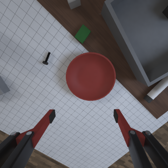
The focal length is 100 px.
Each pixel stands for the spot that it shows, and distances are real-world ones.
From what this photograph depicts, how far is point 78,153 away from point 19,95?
0.255 metres

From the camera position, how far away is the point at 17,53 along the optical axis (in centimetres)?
23.9

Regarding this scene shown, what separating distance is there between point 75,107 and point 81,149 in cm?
15.9

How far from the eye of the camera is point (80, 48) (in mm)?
226

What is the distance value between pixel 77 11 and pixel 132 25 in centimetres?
11.8

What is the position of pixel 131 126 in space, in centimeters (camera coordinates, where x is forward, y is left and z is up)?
(28.5, -14.4, -12.7)

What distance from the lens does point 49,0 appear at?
0.658 feet

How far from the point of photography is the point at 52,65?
243 millimetres

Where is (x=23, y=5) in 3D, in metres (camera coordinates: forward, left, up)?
(0.208, 0.119, 0.157)

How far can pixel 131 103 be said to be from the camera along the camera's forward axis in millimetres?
262

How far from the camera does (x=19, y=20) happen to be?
21.7 centimetres

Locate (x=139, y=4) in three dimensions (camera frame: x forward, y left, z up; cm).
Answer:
(18.9, -11.2, 15.9)

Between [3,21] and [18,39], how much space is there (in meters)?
0.041

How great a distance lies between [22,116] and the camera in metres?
0.292

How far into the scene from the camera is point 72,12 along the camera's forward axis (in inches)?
8.02

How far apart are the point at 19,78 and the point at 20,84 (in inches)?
0.61

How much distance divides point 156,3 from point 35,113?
0.383 metres

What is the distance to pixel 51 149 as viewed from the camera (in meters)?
0.326
